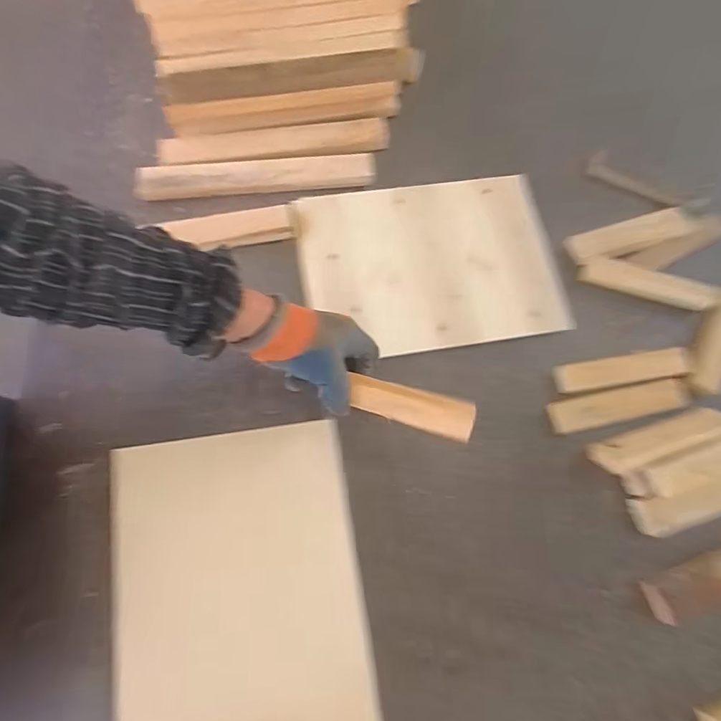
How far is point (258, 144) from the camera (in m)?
0.617
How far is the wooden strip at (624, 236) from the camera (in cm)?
61.3
